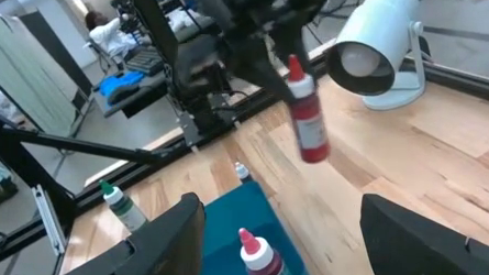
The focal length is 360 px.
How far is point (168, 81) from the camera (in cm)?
74.2
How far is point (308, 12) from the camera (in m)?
0.394
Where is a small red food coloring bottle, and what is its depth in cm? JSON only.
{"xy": [307, 121], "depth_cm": 36.8}
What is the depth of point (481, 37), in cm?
235.5
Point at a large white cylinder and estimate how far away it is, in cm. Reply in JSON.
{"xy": [375, 51], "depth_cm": 49.9}
